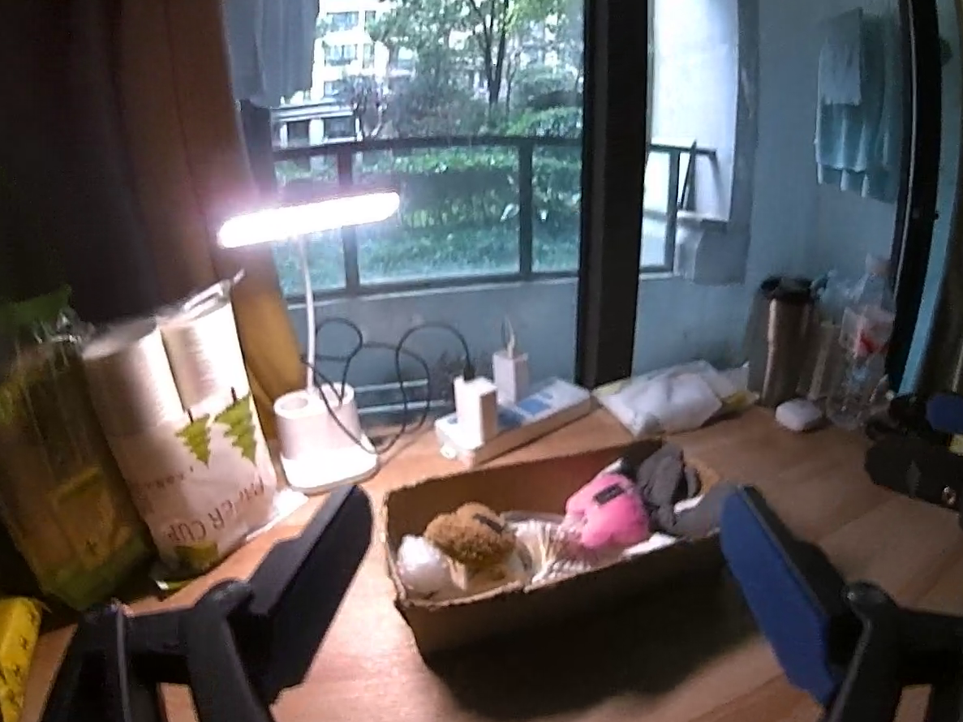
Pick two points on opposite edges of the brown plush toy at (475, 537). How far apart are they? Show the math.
Real span ≈ 5.2 cm
Opposite edges: (445, 513), (503, 560)
Span in pixels = sqrt((503 - 445)^2 + (560 - 513)^2) = 75 px
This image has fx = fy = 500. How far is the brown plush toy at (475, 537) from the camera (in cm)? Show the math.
Depth = focal length * real span / span in pixels = 500 * 5.2 / 75 = 34.7 cm
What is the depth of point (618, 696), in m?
0.271
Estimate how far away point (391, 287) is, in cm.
66.5
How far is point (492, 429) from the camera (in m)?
0.528
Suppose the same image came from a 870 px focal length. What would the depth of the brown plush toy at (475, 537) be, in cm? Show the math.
Depth = focal length * real span / span in pixels = 870 * 5.2 / 75 = 60.3 cm
